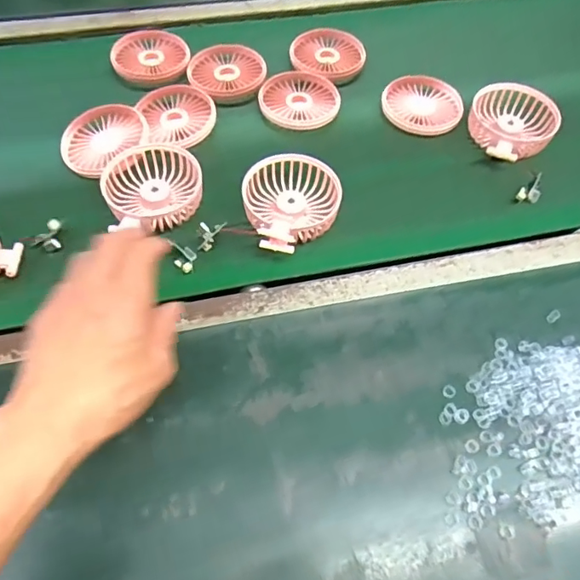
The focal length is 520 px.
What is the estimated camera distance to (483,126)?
1.763ft

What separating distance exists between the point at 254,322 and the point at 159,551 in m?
0.18

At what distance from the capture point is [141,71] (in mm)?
590

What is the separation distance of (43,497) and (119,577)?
11.7 centimetres

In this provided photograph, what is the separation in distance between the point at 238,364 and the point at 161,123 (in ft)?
0.93

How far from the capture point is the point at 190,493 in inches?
13.79

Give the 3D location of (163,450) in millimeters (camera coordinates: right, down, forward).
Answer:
(-89, 113, 363)

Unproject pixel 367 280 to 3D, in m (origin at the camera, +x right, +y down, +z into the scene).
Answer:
(0.067, -0.008, 0.448)

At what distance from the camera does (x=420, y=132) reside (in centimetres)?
55.6

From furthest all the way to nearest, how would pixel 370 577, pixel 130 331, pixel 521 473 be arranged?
pixel 521 473
pixel 370 577
pixel 130 331

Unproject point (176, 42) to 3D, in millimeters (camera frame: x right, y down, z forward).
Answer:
(-133, -290, 609)

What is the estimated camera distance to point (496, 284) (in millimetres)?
451

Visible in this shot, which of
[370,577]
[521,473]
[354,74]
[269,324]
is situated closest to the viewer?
[370,577]

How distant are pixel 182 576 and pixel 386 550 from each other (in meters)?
0.13

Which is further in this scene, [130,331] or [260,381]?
[260,381]

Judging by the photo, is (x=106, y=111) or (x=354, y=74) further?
(x=354, y=74)

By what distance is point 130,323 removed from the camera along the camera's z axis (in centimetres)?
29.8

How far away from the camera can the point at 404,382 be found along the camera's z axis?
0.40 m

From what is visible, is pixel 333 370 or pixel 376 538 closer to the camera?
pixel 376 538

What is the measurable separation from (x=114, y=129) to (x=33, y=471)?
381 millimetres

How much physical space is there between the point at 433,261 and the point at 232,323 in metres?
0.19

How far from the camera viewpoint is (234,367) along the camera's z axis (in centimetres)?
39.8

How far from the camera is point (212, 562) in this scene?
0.34m
